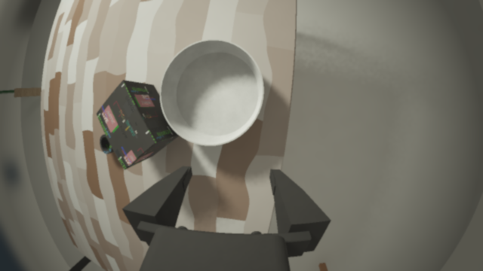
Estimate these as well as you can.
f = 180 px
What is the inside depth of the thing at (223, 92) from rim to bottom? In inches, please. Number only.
1.3
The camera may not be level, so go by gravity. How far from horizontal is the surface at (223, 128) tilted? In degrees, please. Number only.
0
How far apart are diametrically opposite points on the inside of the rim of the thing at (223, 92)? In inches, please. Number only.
4.7
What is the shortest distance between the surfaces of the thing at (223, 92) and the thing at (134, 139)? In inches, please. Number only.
0.3
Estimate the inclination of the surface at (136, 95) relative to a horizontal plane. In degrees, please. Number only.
90
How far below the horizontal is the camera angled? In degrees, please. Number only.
79
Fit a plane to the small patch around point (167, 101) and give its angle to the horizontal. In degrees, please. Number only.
83
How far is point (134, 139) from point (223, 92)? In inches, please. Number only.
4.9
